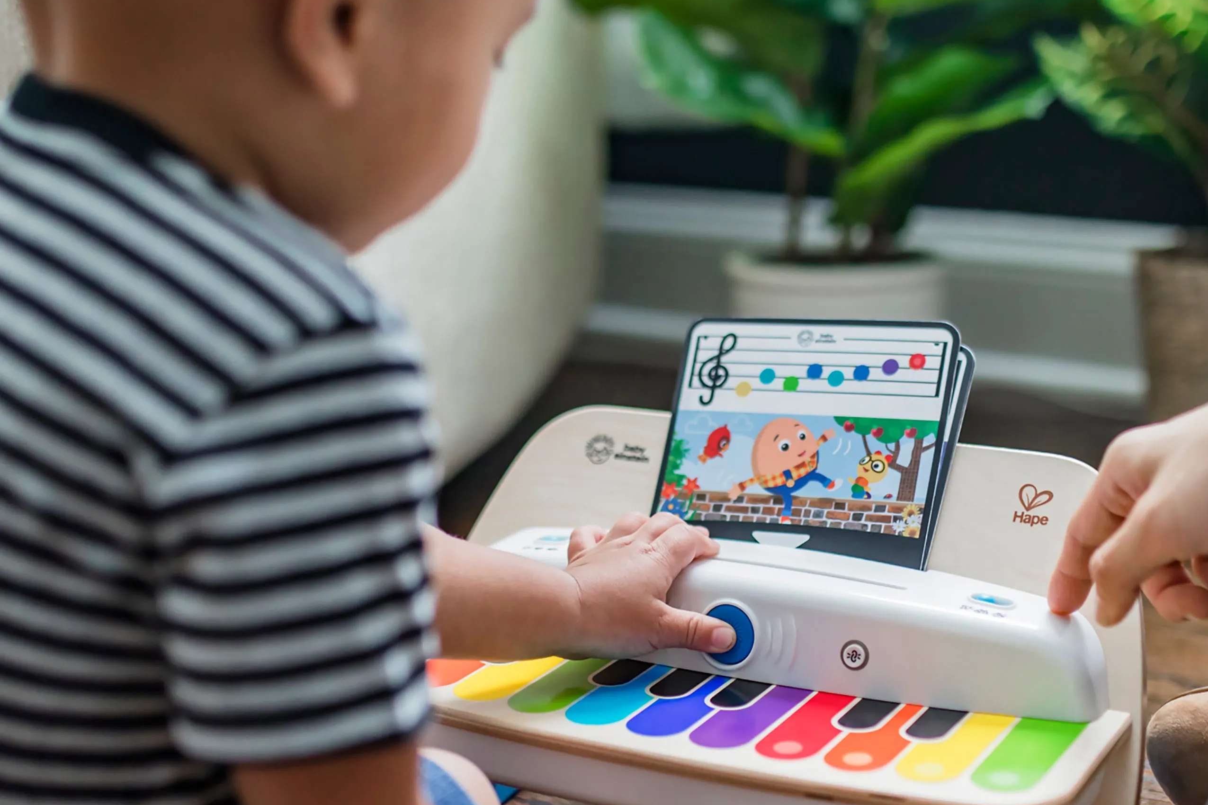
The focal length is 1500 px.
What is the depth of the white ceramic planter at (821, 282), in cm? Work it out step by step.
Edge pixels: (728, 284), (944, 286)
True span ≈ 22.0 cm
Apparent span = √((944 - 728)² + (286 - 284)²) = 216 px
Distance from the camera = focal length · true span / apparent span = 1500 · 22.0 / 216 = 152.8 cm
